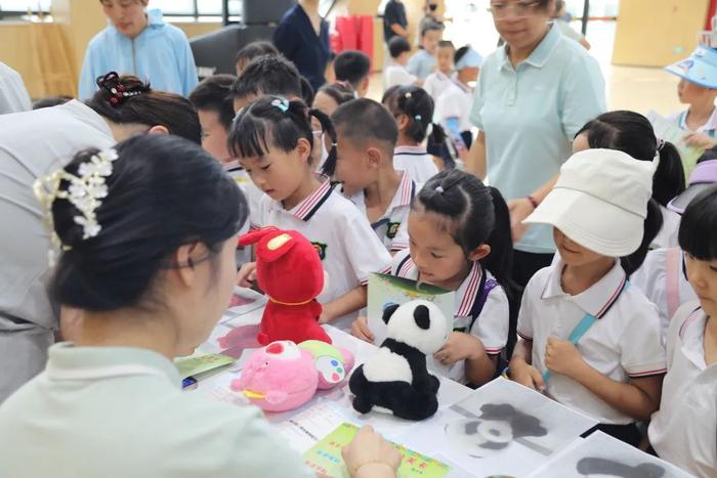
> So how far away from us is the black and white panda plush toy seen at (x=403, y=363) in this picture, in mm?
1637mm
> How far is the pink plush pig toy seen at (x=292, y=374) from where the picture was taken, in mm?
1632mm
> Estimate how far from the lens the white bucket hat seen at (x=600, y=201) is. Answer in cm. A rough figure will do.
176cm
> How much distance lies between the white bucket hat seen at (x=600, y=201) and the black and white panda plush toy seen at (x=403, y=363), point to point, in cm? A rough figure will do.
47cm
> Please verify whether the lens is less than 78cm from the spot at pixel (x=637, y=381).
no
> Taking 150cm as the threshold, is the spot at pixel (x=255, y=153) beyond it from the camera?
yes
